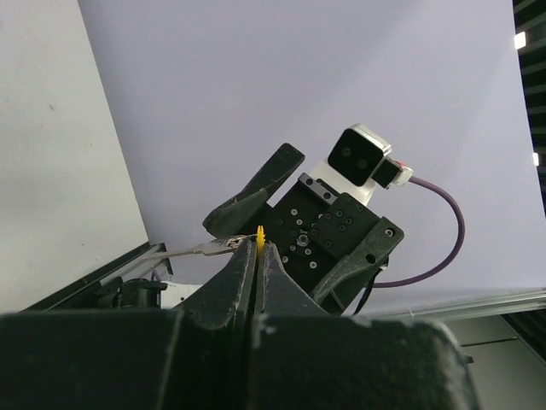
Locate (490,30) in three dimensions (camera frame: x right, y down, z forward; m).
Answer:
(0.466, -0.379, 0.705)

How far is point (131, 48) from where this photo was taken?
32.12 inches

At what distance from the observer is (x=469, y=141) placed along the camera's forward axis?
752mm

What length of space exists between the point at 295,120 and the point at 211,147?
0.22 meters

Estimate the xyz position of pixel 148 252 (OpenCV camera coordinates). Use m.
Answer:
(-0.309, 0.110, 0.845)

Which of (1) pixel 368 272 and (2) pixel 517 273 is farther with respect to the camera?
(2) pixel 517 273

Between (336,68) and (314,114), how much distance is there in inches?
4.43

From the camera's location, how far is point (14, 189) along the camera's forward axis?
514 mm

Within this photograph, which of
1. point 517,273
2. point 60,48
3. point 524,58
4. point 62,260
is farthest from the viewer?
point 524,58

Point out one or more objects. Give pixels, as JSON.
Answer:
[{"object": "silver key", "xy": [198, 248]}]

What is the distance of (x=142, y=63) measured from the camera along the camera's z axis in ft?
2.69

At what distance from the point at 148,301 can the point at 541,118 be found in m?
3.31

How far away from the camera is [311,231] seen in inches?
10.54

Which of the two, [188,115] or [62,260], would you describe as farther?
[188,115]

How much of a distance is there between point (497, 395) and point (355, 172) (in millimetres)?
3497

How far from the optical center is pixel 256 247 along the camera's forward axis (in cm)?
13.5

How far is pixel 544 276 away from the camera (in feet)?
2.58

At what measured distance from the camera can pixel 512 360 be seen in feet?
10.26
